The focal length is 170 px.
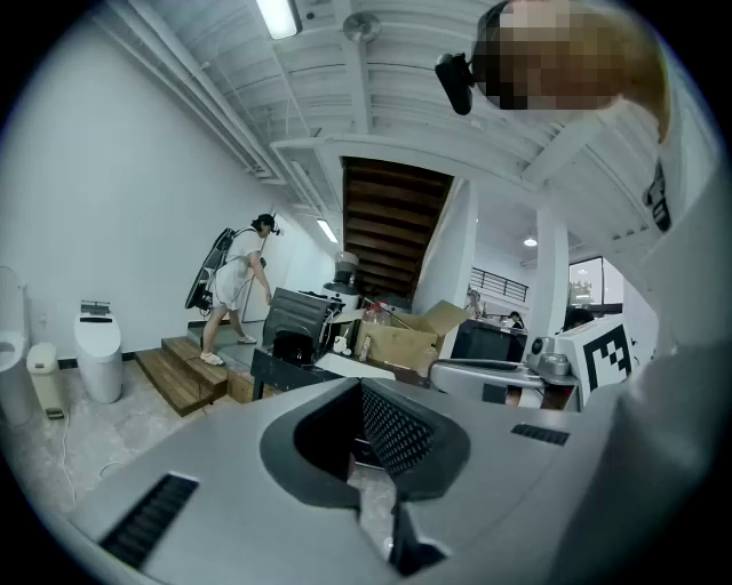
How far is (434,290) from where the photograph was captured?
2032mm

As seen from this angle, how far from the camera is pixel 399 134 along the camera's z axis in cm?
127.0

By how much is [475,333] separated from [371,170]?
2037 mm

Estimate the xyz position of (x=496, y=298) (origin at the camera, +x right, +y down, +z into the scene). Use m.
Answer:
(3.799, 0.182, 4.258)

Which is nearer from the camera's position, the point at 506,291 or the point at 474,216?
the point at 474,216

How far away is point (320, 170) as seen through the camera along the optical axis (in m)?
2.006

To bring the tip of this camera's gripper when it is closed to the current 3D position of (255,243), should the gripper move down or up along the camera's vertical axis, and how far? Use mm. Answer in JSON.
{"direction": "up", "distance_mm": 533}

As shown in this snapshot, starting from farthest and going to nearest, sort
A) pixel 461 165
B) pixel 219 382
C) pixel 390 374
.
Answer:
pixel 461 165 > pixel 219 382 > pixel 390 374

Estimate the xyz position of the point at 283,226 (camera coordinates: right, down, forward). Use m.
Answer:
(-1.565, -1.266, 3.025)

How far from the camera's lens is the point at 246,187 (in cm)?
192.2

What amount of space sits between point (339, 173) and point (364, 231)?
2.908 ft

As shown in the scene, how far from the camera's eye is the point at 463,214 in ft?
5.033

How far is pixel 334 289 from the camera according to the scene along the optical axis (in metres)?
2.213

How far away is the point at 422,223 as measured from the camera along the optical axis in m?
2.149

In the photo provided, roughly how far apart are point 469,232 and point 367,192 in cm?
131.5

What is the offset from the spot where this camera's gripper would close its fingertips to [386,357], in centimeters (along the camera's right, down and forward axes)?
(14.1, 39.7, 104.4)

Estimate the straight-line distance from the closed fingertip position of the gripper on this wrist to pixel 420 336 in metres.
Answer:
1.097

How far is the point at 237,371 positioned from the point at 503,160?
3.185m

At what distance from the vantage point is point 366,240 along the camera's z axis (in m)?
2.643

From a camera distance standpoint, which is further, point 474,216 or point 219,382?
point 474,216

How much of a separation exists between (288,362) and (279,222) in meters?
2.978

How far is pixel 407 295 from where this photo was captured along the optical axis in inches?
128.70

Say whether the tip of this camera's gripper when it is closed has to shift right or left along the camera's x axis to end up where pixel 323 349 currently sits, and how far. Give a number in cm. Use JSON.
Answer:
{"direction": "left", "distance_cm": 28.1}

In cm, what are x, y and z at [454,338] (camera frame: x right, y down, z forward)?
(74.8, 38.6, 131.7)

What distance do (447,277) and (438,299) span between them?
27.0 cm

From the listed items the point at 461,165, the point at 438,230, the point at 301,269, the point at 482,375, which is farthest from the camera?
the point at 301,269
